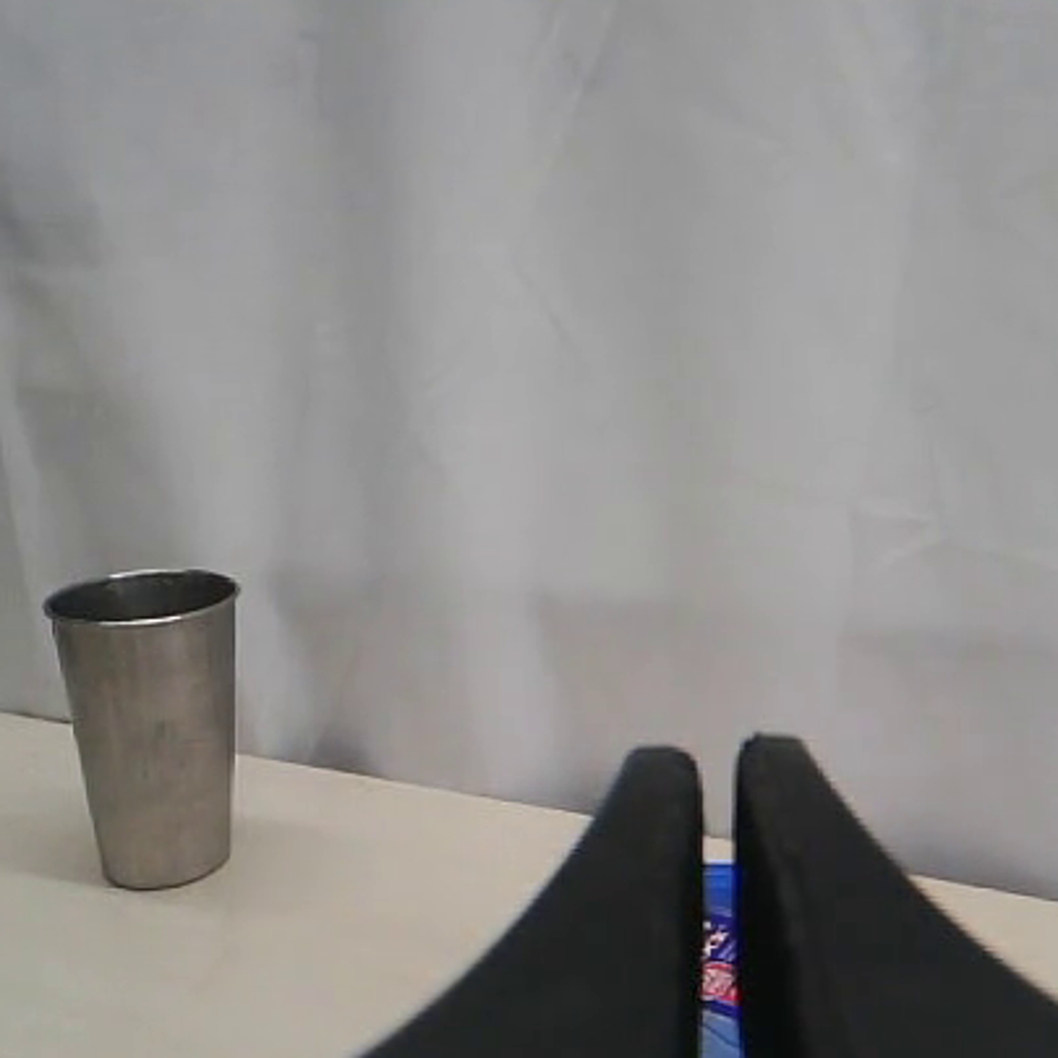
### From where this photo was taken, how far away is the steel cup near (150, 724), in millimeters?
approx. 648 mm

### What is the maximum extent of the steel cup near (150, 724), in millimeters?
approx. 167 mm

